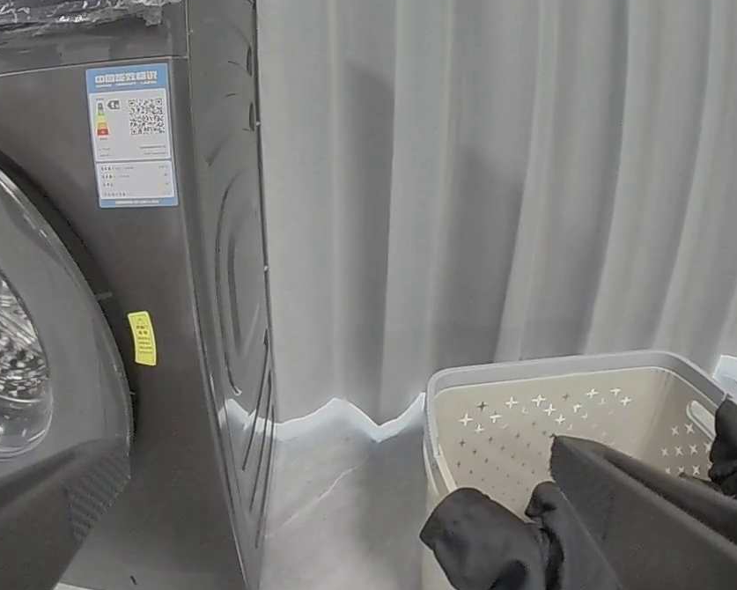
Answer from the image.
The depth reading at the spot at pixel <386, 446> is 37.2 inches.
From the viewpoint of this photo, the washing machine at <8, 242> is 11.8 inches away.
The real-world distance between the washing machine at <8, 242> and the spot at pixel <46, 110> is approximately 4.3 inches.
